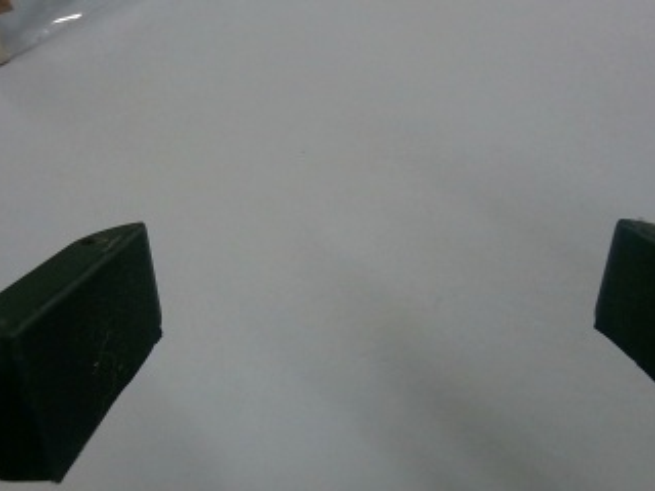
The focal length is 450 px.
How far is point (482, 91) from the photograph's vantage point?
23.0cm

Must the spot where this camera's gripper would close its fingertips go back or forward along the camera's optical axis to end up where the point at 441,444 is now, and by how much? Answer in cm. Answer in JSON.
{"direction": "forward", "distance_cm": 3.3}

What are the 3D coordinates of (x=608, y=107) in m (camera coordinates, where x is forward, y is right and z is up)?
(0.211, 0.138, 0.068)

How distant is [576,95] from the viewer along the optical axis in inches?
8.58

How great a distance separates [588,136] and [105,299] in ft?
0.70

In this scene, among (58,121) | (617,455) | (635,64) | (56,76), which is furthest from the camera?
(56,76)

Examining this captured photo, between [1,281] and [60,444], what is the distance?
7.30 inches

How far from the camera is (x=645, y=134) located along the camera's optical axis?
0.20 meters

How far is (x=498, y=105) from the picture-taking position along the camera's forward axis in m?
0.22

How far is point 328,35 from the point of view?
274 mm

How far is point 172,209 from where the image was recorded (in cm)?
21.7

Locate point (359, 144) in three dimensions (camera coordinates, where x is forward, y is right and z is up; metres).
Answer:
(0.222, 0.016, 0.051)

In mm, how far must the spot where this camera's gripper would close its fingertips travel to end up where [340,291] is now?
71

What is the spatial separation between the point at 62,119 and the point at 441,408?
262mm

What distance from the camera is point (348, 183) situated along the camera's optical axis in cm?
21.0

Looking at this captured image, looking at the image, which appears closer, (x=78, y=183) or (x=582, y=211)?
(x=582, y=211)

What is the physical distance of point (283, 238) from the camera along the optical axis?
199mm

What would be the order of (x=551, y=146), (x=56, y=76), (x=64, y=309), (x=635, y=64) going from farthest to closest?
(x=56, y=76) → (x=635, y=64) → (x=551, y=146) → (x=64, y=309)

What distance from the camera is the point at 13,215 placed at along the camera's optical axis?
23.0cm

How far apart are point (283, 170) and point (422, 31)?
0.13 meters

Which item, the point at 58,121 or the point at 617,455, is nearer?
the point at 617,455

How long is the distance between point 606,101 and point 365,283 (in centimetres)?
15.4

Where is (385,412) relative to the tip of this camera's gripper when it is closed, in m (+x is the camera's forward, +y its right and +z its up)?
(0.042, 0.007, -0.051)

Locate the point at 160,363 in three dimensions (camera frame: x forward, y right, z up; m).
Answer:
(0.176, -0.065, -0.046)

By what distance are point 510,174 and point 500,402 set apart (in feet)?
0.33

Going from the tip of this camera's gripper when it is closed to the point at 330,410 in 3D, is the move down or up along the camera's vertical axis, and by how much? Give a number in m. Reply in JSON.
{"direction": "down", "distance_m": 0.052}

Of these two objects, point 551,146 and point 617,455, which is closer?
point 617,455
